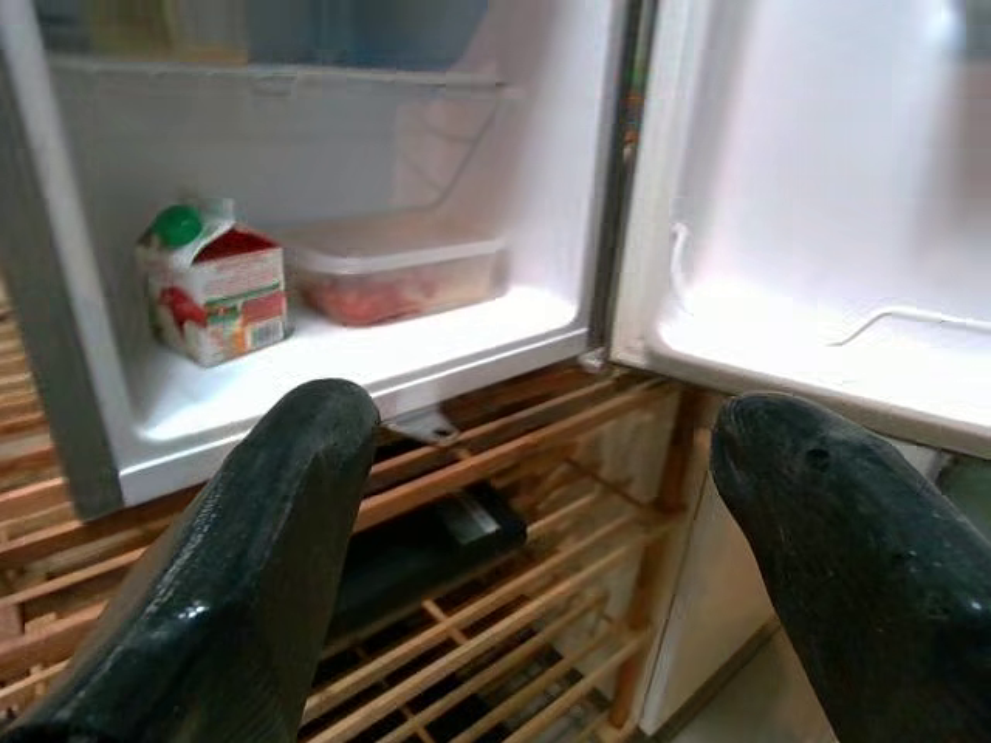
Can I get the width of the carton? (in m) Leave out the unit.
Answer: 0.095
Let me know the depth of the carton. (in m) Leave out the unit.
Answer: 0.414
